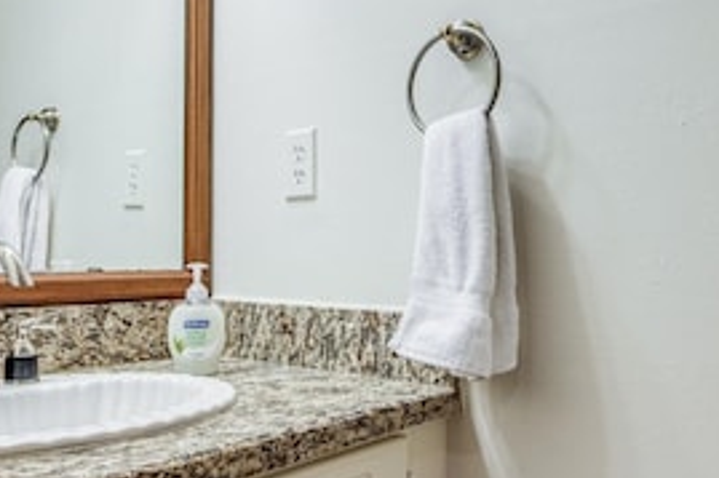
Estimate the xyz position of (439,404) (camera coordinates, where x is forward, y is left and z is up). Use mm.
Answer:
(975, -108, -220)

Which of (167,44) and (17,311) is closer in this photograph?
(17,311)

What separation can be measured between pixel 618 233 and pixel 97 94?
3.08 ft

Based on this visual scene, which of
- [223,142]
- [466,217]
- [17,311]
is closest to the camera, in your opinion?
[466,217]

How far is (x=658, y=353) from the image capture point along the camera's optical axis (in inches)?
32.6

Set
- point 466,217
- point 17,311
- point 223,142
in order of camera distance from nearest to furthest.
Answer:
1. point 466,217
2. point 17,311
3. point 223,142

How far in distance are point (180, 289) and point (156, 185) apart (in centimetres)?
20

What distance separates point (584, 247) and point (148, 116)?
0.85m

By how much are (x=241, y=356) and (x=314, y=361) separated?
171mm

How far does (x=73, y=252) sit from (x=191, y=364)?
324 mm

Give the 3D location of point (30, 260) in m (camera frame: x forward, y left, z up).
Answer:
(1.24, 0.53, -0.04)

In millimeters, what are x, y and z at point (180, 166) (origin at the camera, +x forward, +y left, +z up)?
(1390, 326, 132)

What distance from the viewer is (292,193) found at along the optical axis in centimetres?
123

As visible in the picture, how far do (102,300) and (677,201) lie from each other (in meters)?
0.89

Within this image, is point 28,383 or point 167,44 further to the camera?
point 167,44

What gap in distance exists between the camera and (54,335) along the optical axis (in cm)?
116

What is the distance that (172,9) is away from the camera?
1396mm

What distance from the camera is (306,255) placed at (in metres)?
1.21

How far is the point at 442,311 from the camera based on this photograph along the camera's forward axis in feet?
2.96

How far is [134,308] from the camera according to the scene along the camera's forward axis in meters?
1.27

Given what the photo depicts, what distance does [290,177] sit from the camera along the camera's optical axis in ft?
4.05

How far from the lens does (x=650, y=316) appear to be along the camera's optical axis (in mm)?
836

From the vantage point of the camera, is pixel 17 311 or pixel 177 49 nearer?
pixel 17 311
